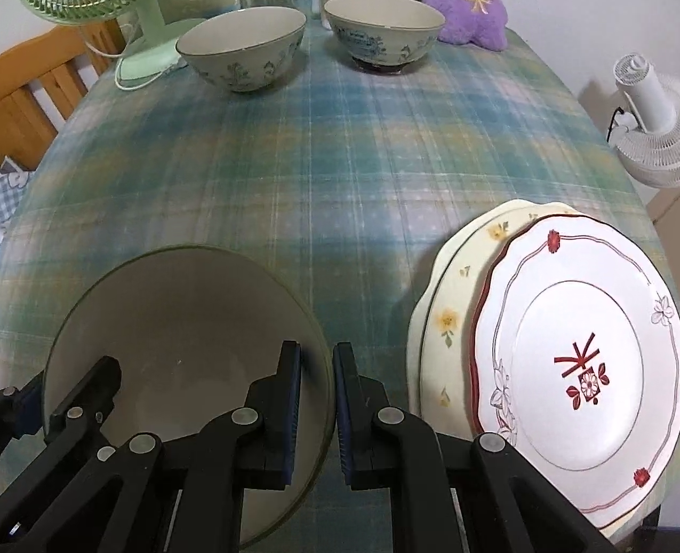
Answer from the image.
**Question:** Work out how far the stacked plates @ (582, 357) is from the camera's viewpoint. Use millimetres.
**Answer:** 152 mm

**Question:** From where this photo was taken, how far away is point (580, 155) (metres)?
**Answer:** 0.268 m

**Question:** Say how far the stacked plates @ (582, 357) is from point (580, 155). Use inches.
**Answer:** 9.5 in

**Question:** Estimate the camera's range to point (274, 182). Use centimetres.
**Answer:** 23.4 cm

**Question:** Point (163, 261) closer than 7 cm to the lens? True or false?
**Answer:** false

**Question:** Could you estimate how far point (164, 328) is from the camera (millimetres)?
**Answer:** 149 mm

